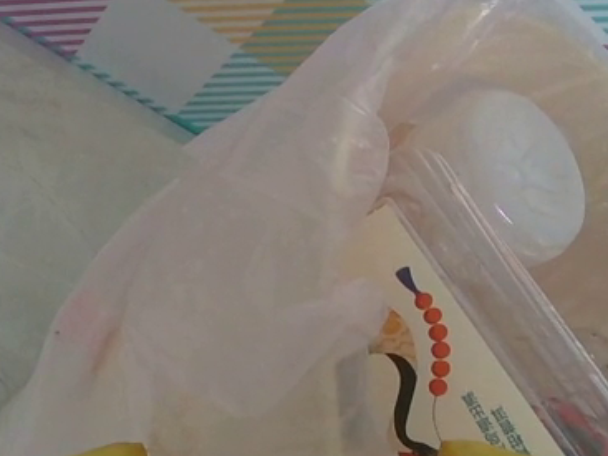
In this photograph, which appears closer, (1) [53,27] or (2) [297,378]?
(2) [297,378]

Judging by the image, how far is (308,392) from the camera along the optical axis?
88 millimetres

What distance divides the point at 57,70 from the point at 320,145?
0.39 m

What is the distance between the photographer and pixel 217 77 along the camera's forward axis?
1.574 ft

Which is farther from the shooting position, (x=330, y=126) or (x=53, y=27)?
(x=53, y=27)

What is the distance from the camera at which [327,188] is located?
0.340 feet

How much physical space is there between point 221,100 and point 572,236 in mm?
349

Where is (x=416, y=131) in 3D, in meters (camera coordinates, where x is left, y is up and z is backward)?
(-0.034, 0.029, -0.196)

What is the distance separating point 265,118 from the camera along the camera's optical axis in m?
0.13

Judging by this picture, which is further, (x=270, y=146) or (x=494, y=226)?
(x=494, y=226)

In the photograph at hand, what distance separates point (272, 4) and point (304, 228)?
35.6 centimetres

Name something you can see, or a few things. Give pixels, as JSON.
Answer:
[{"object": "clear bottle", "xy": [512, 295]}]

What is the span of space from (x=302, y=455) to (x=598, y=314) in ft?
0.78

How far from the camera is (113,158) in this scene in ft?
1.46

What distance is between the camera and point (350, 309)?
0.09 metres

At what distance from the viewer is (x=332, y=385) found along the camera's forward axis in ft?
0.28

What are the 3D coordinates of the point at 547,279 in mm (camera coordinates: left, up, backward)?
(-107, -23, -288)

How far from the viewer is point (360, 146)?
4.47 inches
